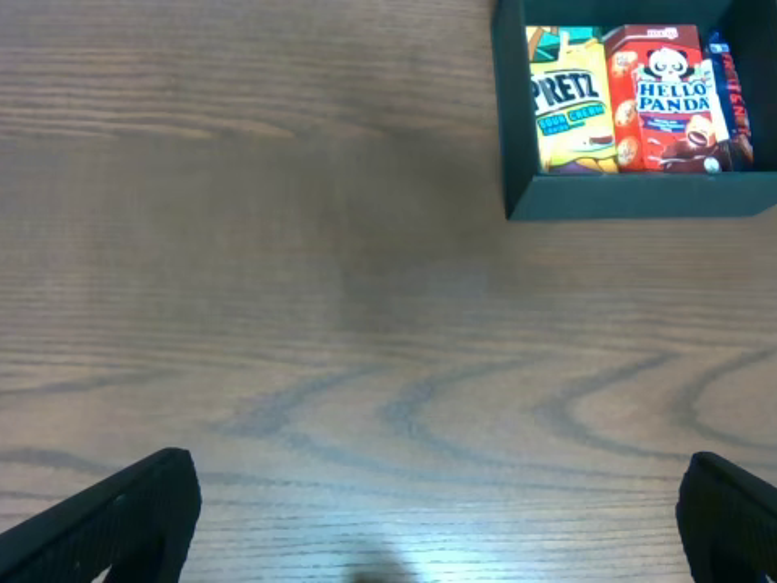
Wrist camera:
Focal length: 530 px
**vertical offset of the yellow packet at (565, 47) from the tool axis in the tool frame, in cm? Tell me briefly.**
It's 6.3 centimeters up.

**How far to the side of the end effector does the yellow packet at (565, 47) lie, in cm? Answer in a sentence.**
The left/right displacement of the yellow packet at (565, 47) relative to the tool tip is 10.3 centimeters right.

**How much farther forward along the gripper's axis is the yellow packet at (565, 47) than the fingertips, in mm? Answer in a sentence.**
Moving straight along its axis, the tool tip reaches the level of the yellow packet at (565, 47) after 379 millimeters.

